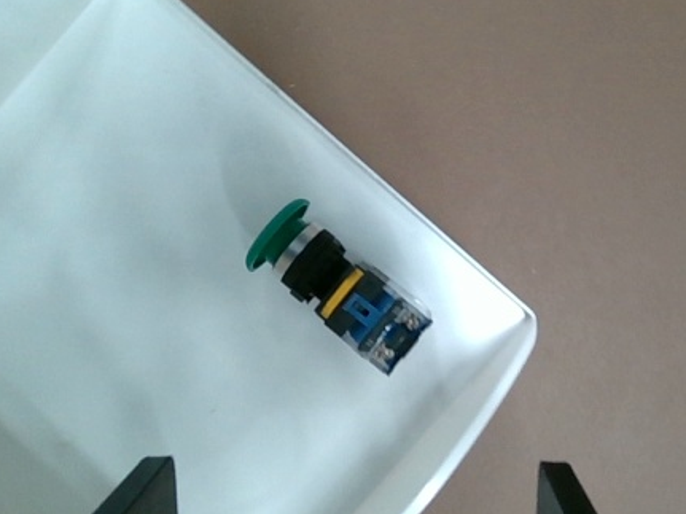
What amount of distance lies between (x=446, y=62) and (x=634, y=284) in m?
0.166

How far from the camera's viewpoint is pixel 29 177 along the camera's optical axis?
0.300 m

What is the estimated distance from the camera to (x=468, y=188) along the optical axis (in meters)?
0.348

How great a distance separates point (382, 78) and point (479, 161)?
0.240 feet

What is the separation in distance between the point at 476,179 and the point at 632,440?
176 mm

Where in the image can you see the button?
[343,292]

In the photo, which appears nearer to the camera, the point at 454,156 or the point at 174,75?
the point at 174,75

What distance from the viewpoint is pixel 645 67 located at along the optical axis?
332 mm

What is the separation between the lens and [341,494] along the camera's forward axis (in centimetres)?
28.6

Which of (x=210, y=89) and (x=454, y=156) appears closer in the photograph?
(x=210, y=89)

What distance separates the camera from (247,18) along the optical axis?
14.23 inches

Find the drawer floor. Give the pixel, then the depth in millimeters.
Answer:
(81, 268), 299 millimeters

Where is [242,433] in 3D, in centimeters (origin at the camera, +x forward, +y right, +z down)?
(29.2, -4.6, 8.2)

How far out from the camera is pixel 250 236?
287mm

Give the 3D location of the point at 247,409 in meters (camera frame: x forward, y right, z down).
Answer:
(0.291, -0.044, 0.071)

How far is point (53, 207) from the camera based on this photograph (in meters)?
0.300

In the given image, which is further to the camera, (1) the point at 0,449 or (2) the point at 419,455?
(1) the point at 0,449

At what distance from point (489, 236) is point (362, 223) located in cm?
10.3

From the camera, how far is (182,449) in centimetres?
29.6
